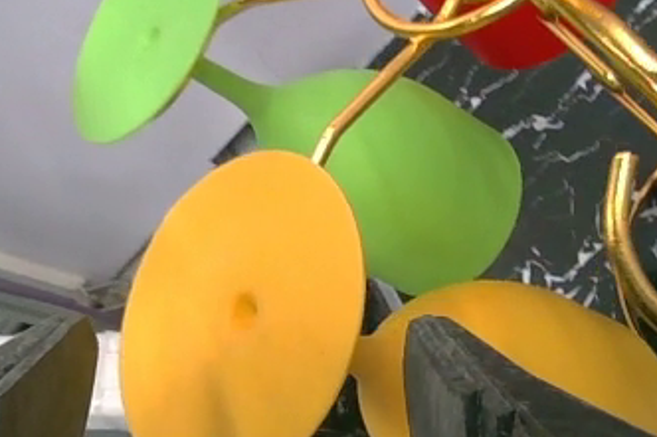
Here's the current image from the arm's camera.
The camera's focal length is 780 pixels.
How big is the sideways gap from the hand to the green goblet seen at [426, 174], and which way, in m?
right 0.062
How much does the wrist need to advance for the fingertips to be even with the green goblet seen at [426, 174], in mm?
118
